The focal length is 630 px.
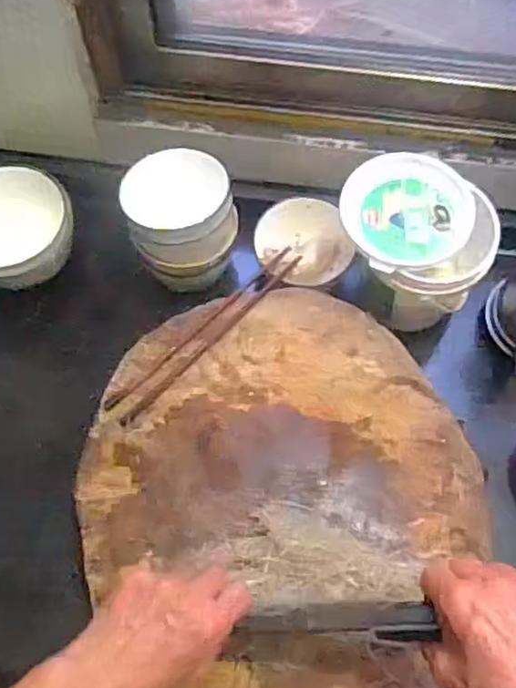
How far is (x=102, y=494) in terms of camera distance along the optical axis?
21.88 inches

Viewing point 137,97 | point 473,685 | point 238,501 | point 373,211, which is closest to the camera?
point 473,685

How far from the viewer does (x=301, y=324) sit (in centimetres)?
62.3

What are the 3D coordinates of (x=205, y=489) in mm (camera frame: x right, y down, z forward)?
(-48, 135, 565)

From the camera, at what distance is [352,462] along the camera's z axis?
0.568m

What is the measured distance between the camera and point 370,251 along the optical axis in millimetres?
612

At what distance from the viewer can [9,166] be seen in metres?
0.702

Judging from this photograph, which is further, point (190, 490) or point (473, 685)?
point (190, 490)

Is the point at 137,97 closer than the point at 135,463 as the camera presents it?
No

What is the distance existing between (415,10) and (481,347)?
1.299ft

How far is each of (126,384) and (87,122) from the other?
29.0 centimetres

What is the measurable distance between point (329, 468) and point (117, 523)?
0.197 meters

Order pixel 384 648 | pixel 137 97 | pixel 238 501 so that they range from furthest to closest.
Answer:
pixel 137 97
pixel 238 501
pixel 384 648

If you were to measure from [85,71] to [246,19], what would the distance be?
194 mm

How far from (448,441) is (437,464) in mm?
25

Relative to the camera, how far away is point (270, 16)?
2.465 feet

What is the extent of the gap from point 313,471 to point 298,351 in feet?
0.389

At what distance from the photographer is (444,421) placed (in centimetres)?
57.3

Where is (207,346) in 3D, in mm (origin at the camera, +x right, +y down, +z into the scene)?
(-49, 6, 624)

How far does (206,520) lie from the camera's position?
21.72 inches

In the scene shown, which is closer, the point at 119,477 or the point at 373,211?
the point at 119,477

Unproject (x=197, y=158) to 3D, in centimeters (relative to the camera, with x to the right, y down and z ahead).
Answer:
(-6.0, -18.0, 65.8)

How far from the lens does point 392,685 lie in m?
0.480
